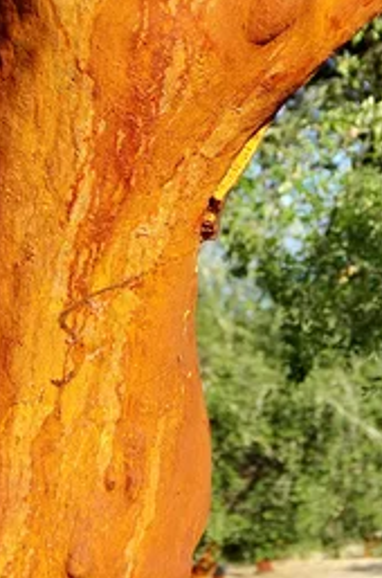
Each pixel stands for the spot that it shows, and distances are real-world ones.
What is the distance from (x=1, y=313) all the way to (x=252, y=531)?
22555mm

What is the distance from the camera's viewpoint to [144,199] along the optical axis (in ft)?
12.1

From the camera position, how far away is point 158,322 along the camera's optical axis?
376 centimetres

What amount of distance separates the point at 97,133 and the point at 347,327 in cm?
819

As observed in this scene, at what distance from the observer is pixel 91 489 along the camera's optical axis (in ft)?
12.1

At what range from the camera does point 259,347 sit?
24.2 meters

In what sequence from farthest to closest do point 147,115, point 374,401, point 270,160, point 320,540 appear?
point 320,540
point 374,401
point 270,160
point 147,115

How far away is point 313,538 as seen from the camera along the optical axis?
3420 cm

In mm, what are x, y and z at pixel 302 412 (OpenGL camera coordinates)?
(1665, -1842, -24905)

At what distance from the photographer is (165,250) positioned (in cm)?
376

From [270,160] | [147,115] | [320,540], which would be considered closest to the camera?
[147,115]

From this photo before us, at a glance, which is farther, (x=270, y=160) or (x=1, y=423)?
(x=270, y=160)

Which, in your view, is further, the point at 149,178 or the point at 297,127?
the point at 297,127

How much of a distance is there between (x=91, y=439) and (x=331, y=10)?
45.2 inches

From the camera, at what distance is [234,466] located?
993 inches

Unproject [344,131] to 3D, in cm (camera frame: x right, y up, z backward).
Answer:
(109, 112, -1168)

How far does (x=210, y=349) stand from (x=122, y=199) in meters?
20.7

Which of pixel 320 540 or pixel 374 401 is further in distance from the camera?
pixel 320 540

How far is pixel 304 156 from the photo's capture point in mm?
12238

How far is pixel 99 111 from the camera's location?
11.8ft

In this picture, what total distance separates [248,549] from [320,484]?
1.57 metres

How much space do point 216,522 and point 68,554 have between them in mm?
21719

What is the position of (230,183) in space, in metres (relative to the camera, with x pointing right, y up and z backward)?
(0.10, 0.26, -4.10)
